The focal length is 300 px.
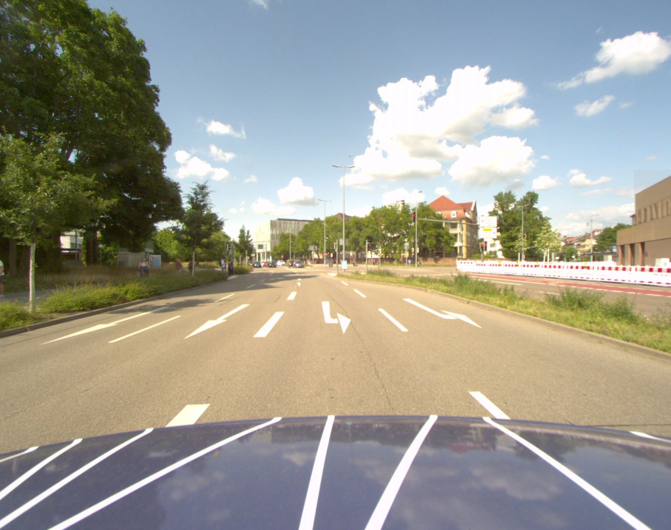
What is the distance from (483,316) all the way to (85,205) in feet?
40.3

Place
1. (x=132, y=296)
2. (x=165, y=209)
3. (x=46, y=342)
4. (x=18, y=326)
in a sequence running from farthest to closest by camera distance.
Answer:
1. (x=165, y=209)
2. (x=132, y=296)
3. (x=18, y=326)
4. (x=46, y=342)

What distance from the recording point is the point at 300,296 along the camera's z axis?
14.3 m

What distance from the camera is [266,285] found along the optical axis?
66.9 feet

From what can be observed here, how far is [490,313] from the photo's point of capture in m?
8.56

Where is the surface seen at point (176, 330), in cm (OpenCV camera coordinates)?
(-411, 169, 777)

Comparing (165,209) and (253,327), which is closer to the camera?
(253,327)

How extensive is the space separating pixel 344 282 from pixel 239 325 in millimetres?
13218

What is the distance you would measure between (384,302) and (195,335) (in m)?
6.83

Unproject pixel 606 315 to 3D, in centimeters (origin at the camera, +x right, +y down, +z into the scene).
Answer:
(588, 110, 664)

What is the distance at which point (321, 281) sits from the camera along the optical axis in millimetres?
22822

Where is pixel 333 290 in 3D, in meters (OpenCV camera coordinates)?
(-0.13, 1.37, 16.09)

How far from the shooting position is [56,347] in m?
6.37

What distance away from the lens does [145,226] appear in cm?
2191

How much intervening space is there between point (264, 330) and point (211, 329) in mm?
1501

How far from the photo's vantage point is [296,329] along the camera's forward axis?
7476mm

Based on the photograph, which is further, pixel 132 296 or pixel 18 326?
pixel 132 296

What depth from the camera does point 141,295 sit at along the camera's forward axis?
12539mm

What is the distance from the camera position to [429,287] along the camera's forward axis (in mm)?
14141

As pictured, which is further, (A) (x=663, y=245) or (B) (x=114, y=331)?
(A) (x=663, y=245)

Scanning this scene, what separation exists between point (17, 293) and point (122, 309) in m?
7.58

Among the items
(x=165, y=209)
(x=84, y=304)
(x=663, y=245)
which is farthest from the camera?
(x=663, y=245)

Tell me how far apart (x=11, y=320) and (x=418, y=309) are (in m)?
11.0
